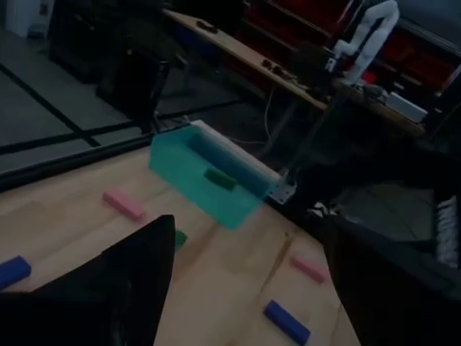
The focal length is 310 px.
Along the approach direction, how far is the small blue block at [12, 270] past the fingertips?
20.7 cm
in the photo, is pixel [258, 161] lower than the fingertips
no
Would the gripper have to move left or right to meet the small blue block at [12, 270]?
left
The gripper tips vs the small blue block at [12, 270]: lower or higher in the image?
higher
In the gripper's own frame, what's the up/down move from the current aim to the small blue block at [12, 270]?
17.4 cm down
